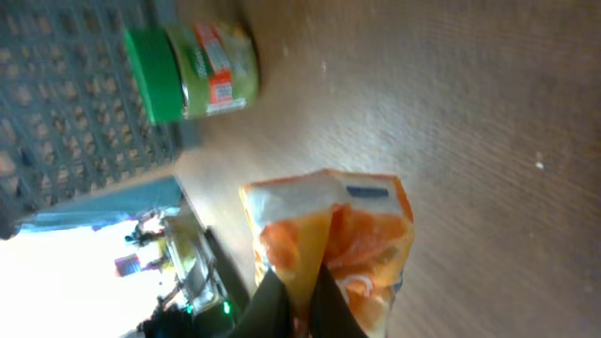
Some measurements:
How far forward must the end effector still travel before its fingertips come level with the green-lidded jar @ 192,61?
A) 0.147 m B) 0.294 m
A
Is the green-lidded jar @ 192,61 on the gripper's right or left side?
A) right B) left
B
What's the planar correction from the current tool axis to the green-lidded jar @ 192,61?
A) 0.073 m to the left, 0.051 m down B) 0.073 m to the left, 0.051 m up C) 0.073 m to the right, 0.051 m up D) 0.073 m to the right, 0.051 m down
B
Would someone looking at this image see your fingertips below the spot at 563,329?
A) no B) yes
A
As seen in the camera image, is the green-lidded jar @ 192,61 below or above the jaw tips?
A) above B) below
A
